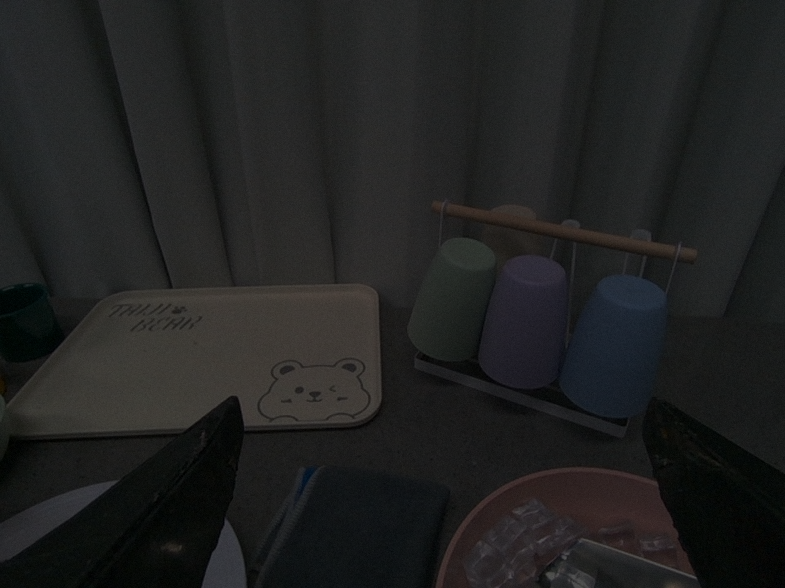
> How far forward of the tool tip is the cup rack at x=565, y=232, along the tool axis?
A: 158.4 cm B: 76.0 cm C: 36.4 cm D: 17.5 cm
C
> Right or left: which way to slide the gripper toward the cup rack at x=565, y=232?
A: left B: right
B
